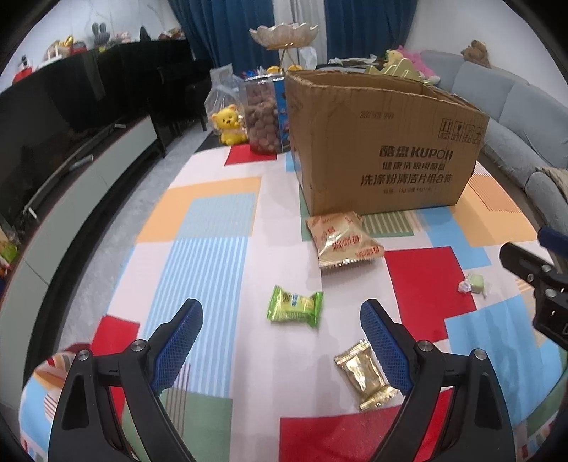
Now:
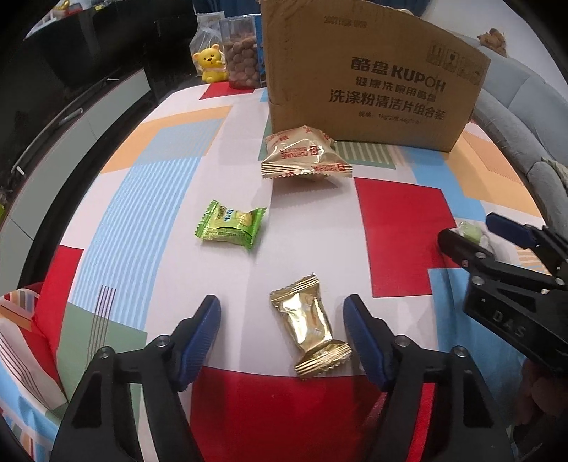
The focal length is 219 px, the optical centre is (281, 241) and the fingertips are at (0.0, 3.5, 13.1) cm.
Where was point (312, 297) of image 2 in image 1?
[367, 356]
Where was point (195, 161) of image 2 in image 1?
[243, 242]
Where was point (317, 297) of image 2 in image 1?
[371, 357]
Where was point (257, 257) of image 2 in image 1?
[319, 330]
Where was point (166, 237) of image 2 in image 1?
[235, 317]
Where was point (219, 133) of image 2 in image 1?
[257, 210]
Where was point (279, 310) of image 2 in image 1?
[344, 369]
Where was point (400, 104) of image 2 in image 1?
[417, 178]
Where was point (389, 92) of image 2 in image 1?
[408, 170]
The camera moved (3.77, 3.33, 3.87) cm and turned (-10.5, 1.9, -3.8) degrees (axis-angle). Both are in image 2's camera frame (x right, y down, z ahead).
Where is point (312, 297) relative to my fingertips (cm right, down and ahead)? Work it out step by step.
Same point in image 1: (367, 356)
Lens distortion: too large to triangulate
Depth by eye ≈ 11.6 cm
Right of the camera = (x - centre x) × depth / focal length = (312 - 281) × 11.6 / 219 = 1.6 cm
Down from the camera = (y - centre y) × depth / focal length = (297 - 241) × 11.6 / 219 = 3.0 cm
From the fingertips = (right, down, depth) - fingertips = (1.6, 3.0, 11.6) - (0.0, 3.5, 13.1) = (1.6, -0.5, -1.5) cm
Is that point where the fingertips would close? yes
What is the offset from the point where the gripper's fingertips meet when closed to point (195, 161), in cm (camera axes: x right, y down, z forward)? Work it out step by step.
Same point in image 1: (243, 242)
Lens distortion: too large to triangulate
Depth by eye ≈ 19.9 cm
Right of the camera ≈ -8.7 cm
Down from the camera ≈ -8.1 cm
From the fingertips = (right, down, depth) - fingertips = (-8.7, -8.1, 19.9) - (0.0, 3.5, 13.1) = (-8.7, -11.6, 6.8) cm
Is that point where the fingertips would close? no
